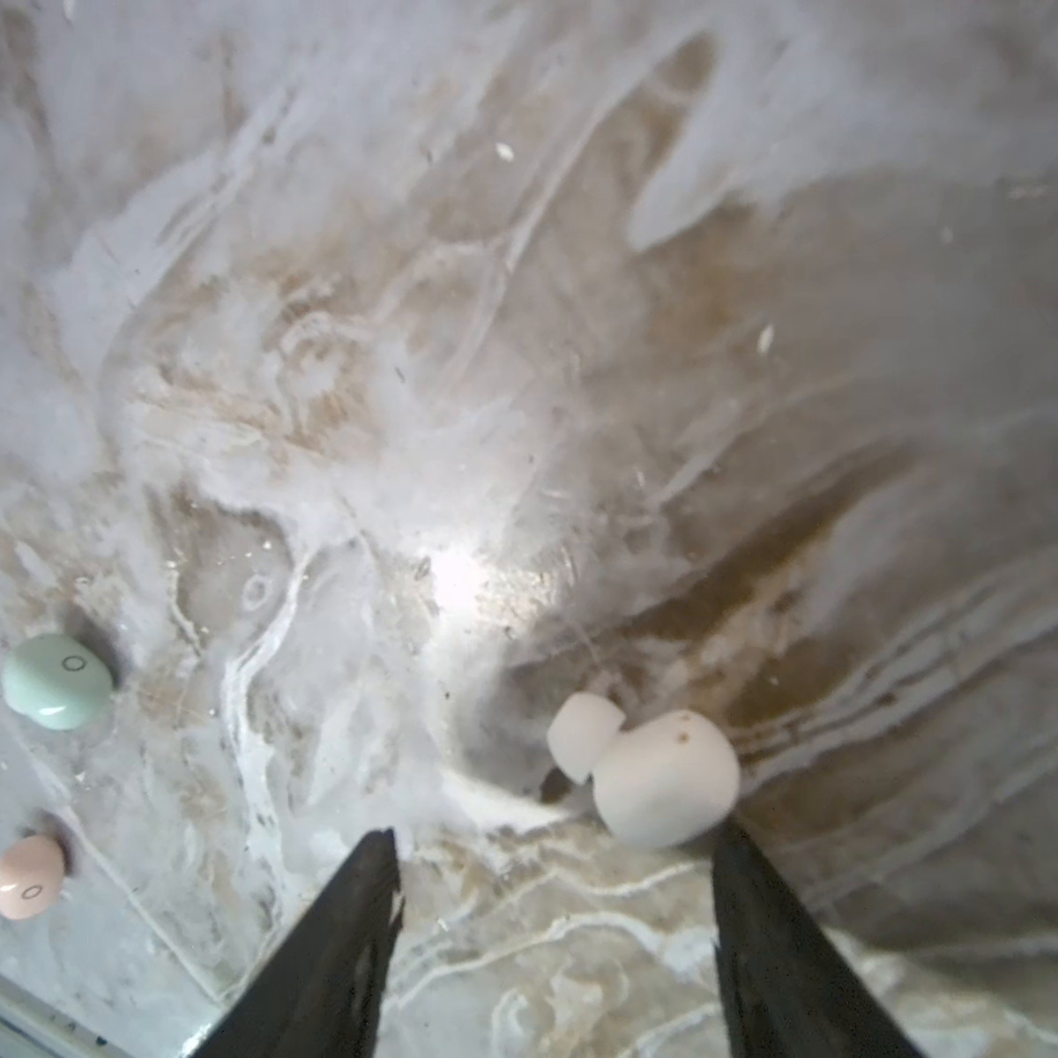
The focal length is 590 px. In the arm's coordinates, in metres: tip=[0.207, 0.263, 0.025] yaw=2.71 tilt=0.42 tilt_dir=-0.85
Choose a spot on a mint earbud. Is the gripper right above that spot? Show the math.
Mint earbud: at (55, 681)
Spot straight below the gripper: (572, 813)
Error right in the picture ≈ -0.112 m
Error up in the picture ≈ 0.008 m
Picture right, in the arm's axes = (cos(yaw), sin(yaw)) = (cos(2.71), sin(2.71)) = (-0.908, 0.418)
Picture up, in the arm's axes = (-sin(yaw), cos(yaw)) = (-0.418, -0.908)
Move = error right * picture right + error up * picture up = -0.112 * (-0.908, 0.418) + 0.008 * (-0.418, -0.908) = (0.098, -0.054) m
Goal = tip + move = (0.207, 0.263) + (0.098, -0.054) = (0.305, 0.209) m
Distance to move = sqrt(0.098^2 + (-0.054)^2) = 0.112 m
Lined up (within 0.02 m)? 0.112 >= 0.02, so no
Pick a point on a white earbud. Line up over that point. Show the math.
White earbud: at (666, 778)
Spot straight below the gripper: (572, 813)
Error right in the picture ≈ 0.017 m
Error up in the picture ≈ 0.014 m
Picture right, in the arm's axes = (cos(yaw), sin(yaw)) = (cos(2.71), sin(2.71)) = (-0.908, 0.418)
Picture up, in the arm's axes = (-sin(yaw), cos(yaw)) = (-0.418, -0.908)
Move = error right * picture right + error up * picture up = 0.017 * (-0.908, 0.418) + 0.014 * (-0.418, -0.908) = (-0.021, -0.006) m
Goal = tip + move = (0.207, 0.263) + (-0.021, -0.006) = (0.186, 0.257) m
Distance to move = sqrt((-0.021)^2 + (-0.006)^2) = 0.022 m
Lined up already (within 0.02 m)? 0.022 >= 0.02, so no
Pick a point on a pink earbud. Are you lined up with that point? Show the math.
Pink earbud: at (26, 875)
Spot straight below the gripper: (572, 813)
Error right in the picture ≈ -0.149 m
Error up in the picture ≈ -0.055 m
Picture right, in the arm's axes = (cos(yaw), sin(yaw)) = (cos(2.71), sin(2.71)) = (-0.908, 0.418)
Picture up, in the arm's axes = (-sin(yaw), cos(yaw)) = (-0.418, -0.908)
Move = error right * picture right + error up * picture up = -0.149 * (-0.908, 0.418) + (-0.055) * (-0.418, -0.908) = (0.158, -0.012) m
Goal = tip + move = (0.207, 0.263) + (0.158, -0.012) = (0.365, 0.251) m
Distance to move = sqrt(0.158^2 + (-0.012)^2) = 0.158 m
Lined up (within 0.02 m)? 0.158 >= 0.02, so no
